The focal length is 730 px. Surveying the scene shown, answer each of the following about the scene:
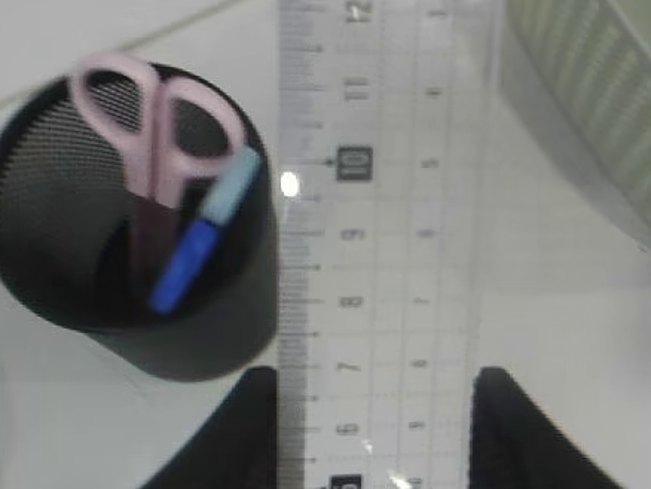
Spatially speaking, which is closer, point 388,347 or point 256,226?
point 388,347

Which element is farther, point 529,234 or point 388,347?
point 529,234

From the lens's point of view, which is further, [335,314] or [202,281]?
[202,281]

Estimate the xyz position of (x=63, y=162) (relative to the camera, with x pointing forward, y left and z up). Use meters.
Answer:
(0.242, 0.085, 0.027)

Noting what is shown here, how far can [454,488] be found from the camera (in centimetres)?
12.3

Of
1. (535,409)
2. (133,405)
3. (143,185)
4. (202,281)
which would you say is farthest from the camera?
(133,405)

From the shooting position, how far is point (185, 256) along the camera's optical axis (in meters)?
0.210

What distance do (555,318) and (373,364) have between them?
8.22 inches

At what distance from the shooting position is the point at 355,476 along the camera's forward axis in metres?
0.119

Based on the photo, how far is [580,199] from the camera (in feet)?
1.054

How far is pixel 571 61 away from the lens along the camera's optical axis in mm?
293

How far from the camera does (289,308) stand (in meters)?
0.112

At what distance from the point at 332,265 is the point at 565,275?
224 millimetres

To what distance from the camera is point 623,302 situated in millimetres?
306

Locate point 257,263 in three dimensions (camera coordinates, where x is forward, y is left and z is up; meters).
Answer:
(0.225, 0.021, -0.006)

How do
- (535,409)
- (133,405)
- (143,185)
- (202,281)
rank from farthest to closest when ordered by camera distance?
(133,405), (143,185), (202,281), (535,409)

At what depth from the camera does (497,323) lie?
0.304m

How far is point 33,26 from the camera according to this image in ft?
1.155

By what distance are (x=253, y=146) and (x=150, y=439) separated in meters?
0.137

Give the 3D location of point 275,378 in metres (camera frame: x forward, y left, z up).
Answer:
(0.113, 0.008, -0.021)

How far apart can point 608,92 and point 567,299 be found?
3.45 inches

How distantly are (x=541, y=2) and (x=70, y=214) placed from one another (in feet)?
0.658

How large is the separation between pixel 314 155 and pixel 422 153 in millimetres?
17
